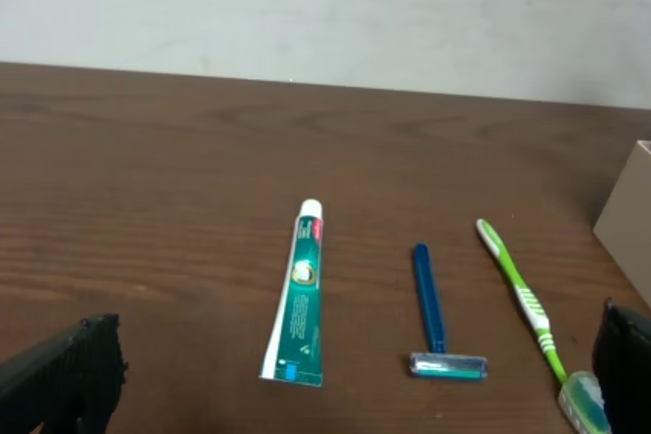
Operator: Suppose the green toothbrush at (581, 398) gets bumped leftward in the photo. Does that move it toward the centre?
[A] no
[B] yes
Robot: B
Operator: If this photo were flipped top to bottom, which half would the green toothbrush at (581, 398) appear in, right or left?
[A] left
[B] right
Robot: B
